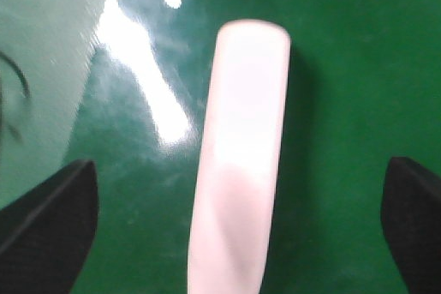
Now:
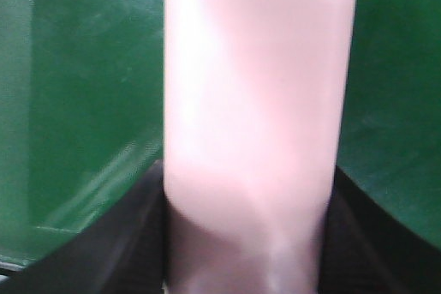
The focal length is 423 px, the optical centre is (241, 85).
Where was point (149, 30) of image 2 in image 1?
[159, 179]
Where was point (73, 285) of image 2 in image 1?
on the gripper
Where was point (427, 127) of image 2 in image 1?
[397, 280]
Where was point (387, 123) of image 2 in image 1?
[362, 275]
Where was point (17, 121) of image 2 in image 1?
hidden
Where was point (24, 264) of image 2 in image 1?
out of view
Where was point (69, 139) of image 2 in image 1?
hidden
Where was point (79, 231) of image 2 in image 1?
out of view
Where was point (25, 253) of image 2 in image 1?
out of view
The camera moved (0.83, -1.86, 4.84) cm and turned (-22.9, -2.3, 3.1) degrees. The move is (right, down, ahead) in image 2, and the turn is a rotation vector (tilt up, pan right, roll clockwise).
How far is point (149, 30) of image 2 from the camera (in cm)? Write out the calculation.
Same point in image 1: (159, 179)
Lens distortion: small
Without the rotation = (159, 179) rotated by (22.9, 2.3, -3.1) degrees = (178, 11)
Shift in x = 178 - 149 = 29 px
Pixels from centre = 178 - 241 = -63 px
Depth = (focal length · move right - pixels from centre · move ahead) / shift = (423 · 0.83 - (-63) · 4.84) / 29 = (351.09 - (-304.92)) / 29 = 656.01 / 29 = 22.6 cm
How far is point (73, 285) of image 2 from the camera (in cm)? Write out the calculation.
Same point in image 1: it moves with the camera, so can't triangulate
Depth ≈ 6.3 cm
